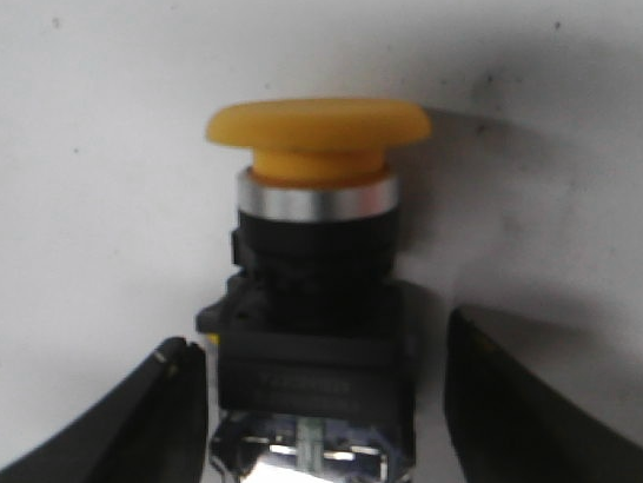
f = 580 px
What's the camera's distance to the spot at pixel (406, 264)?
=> 12.0 cm
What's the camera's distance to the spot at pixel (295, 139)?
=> 8.8 cm
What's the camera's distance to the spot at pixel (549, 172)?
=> 11.1 cm
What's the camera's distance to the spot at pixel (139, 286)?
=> 13.2 cm
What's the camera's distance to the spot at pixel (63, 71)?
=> 12.2 cm
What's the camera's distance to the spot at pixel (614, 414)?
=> 12.2 cm
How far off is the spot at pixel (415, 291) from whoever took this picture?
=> 12.1 cm
